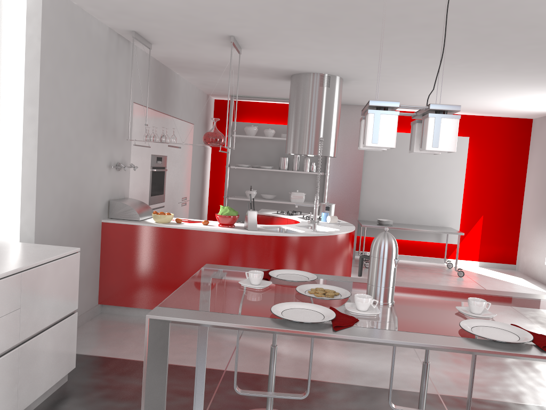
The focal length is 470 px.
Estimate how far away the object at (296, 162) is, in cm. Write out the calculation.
Edge pixels: (296, 154), (295, 171)
Actual size: about 27.1 cm
Size in pixels = sqrt((296 - 295)^2 + (171 - 154)^2) = 17 px
Distance from the camera = focal length * actual size / size in pixels = 470 * 27.1 / 17 = 749.2 cm
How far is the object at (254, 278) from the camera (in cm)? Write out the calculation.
Edge pixels: (245, 274), (263, 274)
Actual size: about 7.3 cm
Size in pixels = 263 - 245 = 18 px
Distance from the camera = focal length * actual size / size in pixels = 470 * 7.3 / 18 = 190.6 cm
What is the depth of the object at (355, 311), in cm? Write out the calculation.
Edge pixels: (345, 307), (380, 312)
Actual size: about 12.4 cm
Size in pixels = sqrt((380 - 345)^2 + (312 - 307)^2) = 35 px
Distance from the camera = focal length * actual size / size in pixels = 470 * 12.4 / 35 = 166.5 cm
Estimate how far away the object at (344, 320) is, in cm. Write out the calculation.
Edge pixels: (329, 307), (358, 321)
Actual size: about 10.5 cm
Size in pixels = sqrt((358 - 329)^2 + (321 - 307)^2) = 32 px
Distance from the camera = focal length * actual size / size in pixels = 470 * 10.5 / 32 = 154.2 cm
